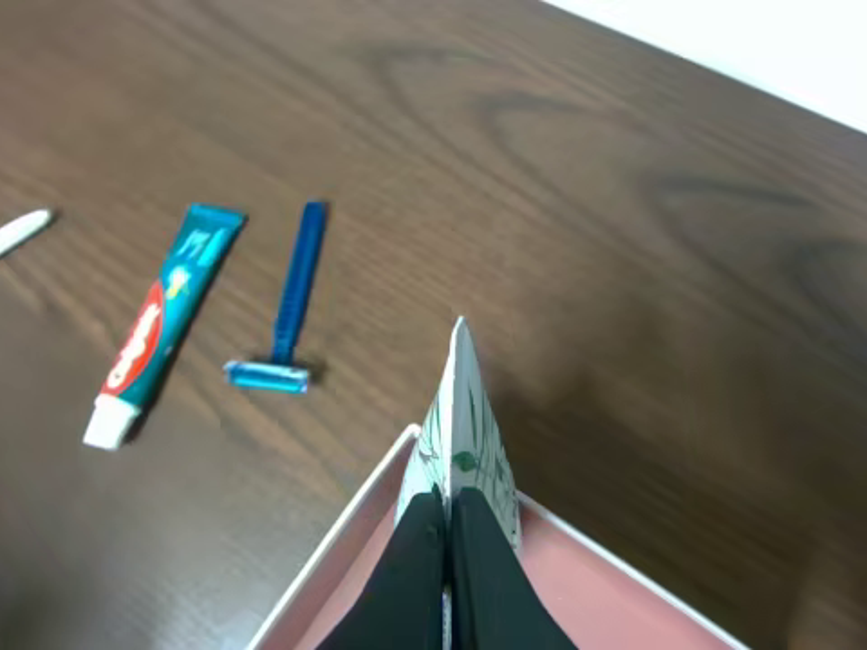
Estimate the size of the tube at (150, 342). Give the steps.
Real size ≈ 14.7 cm
Edges: (95, 447), (220, 209)
Size in pixels = √((220 - 95)² + (447 - 209)²) = 269 px
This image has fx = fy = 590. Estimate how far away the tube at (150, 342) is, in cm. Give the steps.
Depth = focal length × real size / size in pixels = 590 × 14.7 / 269 = 32.2 cm
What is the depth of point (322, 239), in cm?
34.6
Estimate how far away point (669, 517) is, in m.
0.288
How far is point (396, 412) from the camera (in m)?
0.310
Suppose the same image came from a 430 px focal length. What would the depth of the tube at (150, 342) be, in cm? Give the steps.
Depth = focal length × real size / size in pixels = 430 × 14.7 / 269 = 23.5 cm
